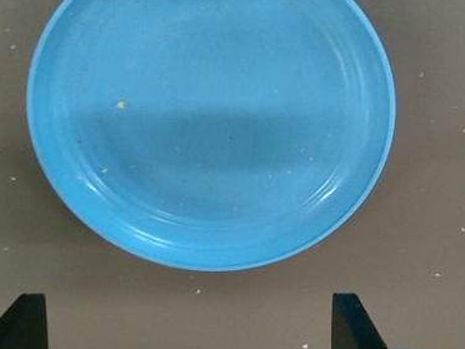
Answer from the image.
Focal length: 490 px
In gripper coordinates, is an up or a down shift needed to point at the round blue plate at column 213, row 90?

up

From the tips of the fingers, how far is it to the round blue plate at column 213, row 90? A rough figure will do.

roughly 14 centimeters

